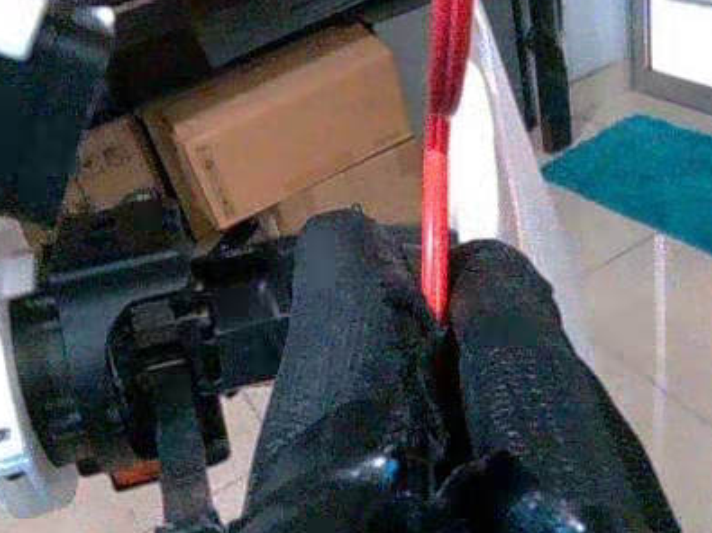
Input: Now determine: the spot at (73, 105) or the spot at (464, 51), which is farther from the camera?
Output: the spot at (73, 105)
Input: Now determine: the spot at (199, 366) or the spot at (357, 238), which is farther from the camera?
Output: the spot at (199, 366)
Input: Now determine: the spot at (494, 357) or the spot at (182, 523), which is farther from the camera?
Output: the spot at (182, 523)
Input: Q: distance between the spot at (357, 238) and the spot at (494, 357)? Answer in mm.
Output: around 22 millimeters
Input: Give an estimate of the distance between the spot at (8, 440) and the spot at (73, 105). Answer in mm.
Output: around 73 millimeters
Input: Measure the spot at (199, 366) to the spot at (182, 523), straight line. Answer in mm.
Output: around 35 millimeters
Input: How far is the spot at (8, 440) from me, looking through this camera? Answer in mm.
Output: around 158 millimeters
